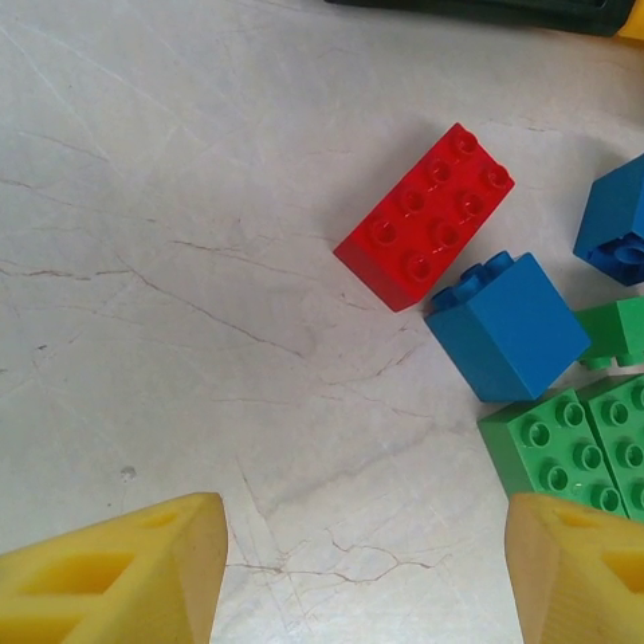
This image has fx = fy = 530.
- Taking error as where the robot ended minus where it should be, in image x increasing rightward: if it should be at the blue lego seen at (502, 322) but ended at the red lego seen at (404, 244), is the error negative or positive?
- negative
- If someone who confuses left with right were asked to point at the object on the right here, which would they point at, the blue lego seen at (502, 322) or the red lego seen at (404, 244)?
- the red lego
